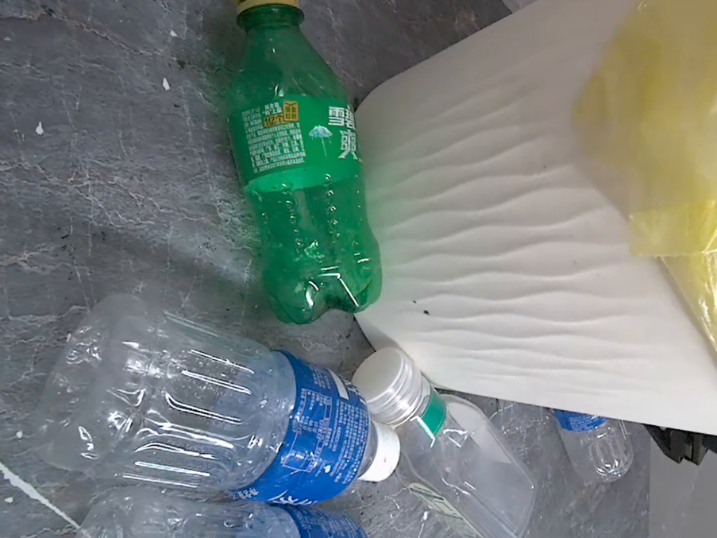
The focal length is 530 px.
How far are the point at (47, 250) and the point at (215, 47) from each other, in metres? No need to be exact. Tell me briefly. From the point at (47, 250) to the point at (215, 47) it is 0.12 metres.
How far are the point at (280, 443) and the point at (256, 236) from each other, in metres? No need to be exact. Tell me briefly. From the point at (280, 443) to the point at (256, 236) it is 0.11 metres.
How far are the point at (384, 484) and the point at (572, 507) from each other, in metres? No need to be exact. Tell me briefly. From the point at (384, 484) to the point at (572, 507) it is 0.29 metres.
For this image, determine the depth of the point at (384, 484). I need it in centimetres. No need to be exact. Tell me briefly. The camera sees the point at (384, 484) at a depth of 35 centimetres.
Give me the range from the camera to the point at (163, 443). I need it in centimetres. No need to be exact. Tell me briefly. From where the picture was taken, the point at (163, 443) is about 21 centimetres away.
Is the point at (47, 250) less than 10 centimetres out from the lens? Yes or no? No.
